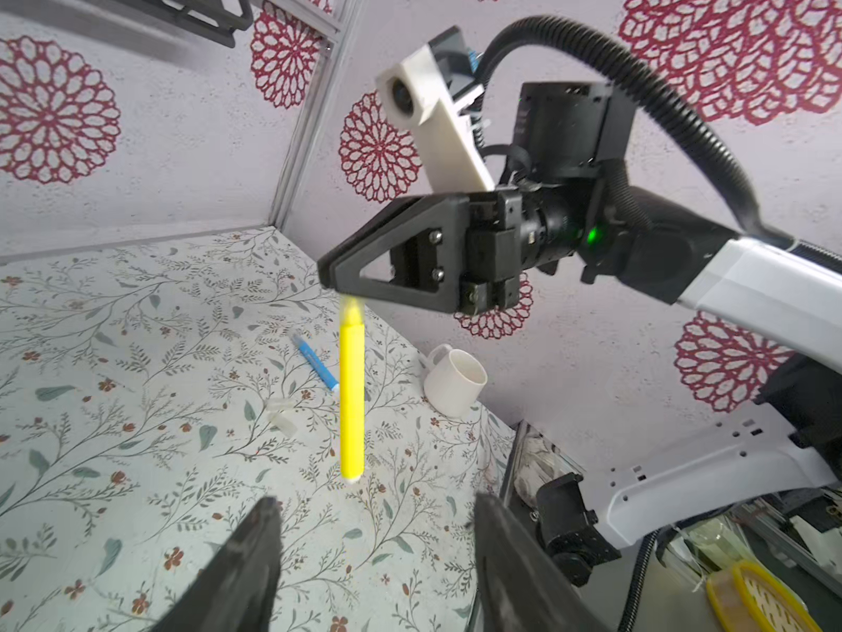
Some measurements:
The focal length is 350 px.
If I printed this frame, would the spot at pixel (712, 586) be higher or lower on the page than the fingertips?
In the frame, the spot at pixel (712, 586) appears lower than the fingertips.
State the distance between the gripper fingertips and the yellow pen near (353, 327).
Distance from the fingertips to the yellow pen near (353, 327): 10.6 centimetres.
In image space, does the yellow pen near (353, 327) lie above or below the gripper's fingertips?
In the photo, the yellow pen near (353, 327) is above the gripper's fingertips.
